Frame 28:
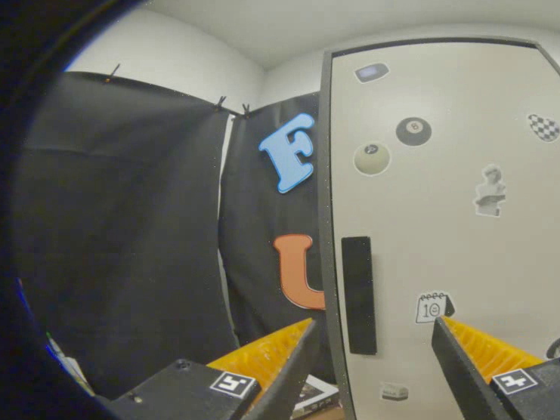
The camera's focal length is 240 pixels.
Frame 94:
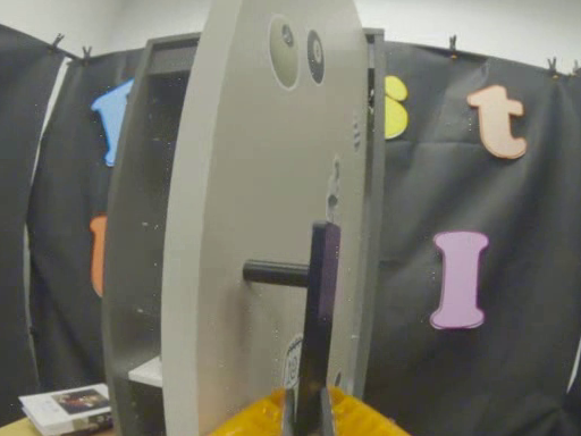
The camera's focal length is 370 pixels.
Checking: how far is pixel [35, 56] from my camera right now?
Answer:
86.5cm
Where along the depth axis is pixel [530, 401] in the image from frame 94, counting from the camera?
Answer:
79.9cm
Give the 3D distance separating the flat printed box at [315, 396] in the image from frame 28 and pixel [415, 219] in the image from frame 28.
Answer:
58.2cm
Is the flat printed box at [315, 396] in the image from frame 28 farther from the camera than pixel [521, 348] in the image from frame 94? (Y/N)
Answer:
N
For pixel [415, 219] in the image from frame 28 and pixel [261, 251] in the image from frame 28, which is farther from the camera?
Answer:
pixel [261, 251] in the image from frame 28
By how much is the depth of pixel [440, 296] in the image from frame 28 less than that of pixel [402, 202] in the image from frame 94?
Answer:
78.2cm
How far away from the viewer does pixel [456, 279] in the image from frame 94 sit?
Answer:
92.5cm
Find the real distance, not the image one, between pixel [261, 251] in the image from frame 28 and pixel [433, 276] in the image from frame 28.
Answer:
94.7cm
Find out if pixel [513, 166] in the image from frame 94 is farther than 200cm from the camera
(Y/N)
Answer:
N
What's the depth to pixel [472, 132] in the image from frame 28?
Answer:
21.0cm
